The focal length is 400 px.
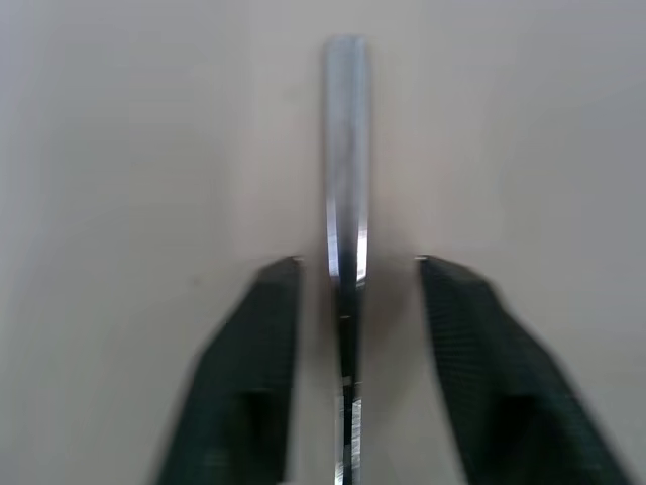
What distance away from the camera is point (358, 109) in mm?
98

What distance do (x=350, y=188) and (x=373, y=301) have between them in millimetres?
28

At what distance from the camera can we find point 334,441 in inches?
3.76

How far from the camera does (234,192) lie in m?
0.098

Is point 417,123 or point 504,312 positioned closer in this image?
point 504,312

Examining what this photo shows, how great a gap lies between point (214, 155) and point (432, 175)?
54 millimetres

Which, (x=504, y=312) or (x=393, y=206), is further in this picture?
(x=393, y=206)

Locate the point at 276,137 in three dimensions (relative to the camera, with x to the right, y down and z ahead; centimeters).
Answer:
(-1.2, -2.6, 10.0)

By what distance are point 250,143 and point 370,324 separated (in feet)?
0.176

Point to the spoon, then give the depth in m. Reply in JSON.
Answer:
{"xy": [345, 202], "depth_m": 0.098}

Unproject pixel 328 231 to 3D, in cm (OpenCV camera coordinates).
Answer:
(0.1, -0.2, 9.9)

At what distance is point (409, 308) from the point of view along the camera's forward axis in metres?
0.097

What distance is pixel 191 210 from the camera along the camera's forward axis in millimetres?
97

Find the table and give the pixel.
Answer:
[121, 152]

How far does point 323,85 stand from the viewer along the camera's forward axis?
101mm

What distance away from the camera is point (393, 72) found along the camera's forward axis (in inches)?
4.05

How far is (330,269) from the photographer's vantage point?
10.2 cm

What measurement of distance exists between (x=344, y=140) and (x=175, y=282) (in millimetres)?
53
